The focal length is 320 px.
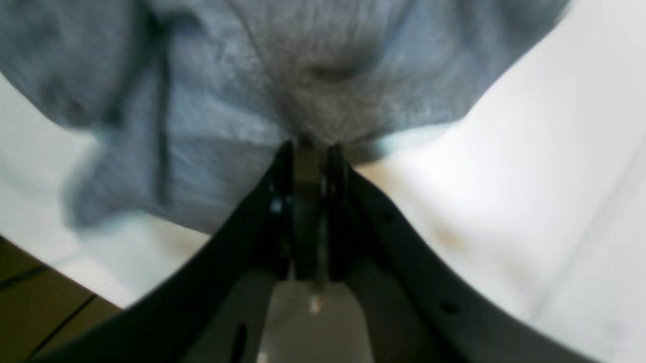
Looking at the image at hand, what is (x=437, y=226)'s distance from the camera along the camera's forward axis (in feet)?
0.49

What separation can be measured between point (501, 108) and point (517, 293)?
0.08m

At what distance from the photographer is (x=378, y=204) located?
0.09 m

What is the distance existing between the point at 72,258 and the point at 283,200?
7.36 inches

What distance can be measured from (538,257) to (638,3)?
10.5 centimetres

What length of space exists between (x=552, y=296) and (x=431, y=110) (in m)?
0.10

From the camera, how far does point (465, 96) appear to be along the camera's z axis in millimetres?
133

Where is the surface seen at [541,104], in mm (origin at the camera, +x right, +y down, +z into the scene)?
(89, -31, 133)

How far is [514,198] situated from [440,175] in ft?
0.11

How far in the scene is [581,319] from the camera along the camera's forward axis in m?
0.14

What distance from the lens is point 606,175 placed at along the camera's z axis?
5.19 inches

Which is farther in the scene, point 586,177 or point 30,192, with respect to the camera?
point 30,192

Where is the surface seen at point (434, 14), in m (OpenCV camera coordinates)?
(0.043, -0.064, 0.126)

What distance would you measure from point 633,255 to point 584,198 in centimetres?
3.2

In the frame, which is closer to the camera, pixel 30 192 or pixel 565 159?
pixel 565 159

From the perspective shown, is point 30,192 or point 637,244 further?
point 30,192

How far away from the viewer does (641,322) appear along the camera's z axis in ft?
0.45

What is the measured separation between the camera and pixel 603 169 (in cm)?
13.2

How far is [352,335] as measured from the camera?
0.16 m

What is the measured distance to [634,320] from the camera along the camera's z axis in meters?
0.14

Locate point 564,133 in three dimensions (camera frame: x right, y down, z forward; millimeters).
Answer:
(98, -19, 133)
